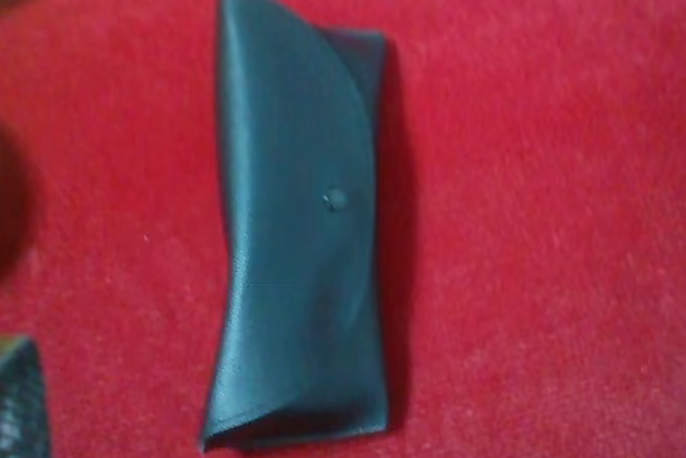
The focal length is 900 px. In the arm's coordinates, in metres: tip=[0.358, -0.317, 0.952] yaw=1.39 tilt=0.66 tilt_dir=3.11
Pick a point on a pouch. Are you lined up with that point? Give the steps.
Pouch: pixel (305, 227)
Spot straight below the gripper: (428, 402)
Error right in the image ~ -0.043 m
Error up in the image ~ 0.062 m
Image right, in the arm's axes = (cos(yaw), sin(yaw)) = (cos(1.39), sin(1.39)) = (0.180, 0.984)
Image up, in the arm's axes = (-sin(yaw), cos(yaw)) = (-0.984, 0.180)
Move = error right * image right + error up * image up = -0.043 * (0.180, 0.984) + 0.062 * (-0.984, 0.180) = (-0.069, -0.031) m
New position = tip + move = (0.358, -0.317) + (-0.069, -0.031) = (0.289, -0.348) m
Distance to move = sqrt((-0.069)**2 + (-0.031)**2) = 0.076 m
Lined up (within 0.02 m)? 0.076 >= 0.02, so no
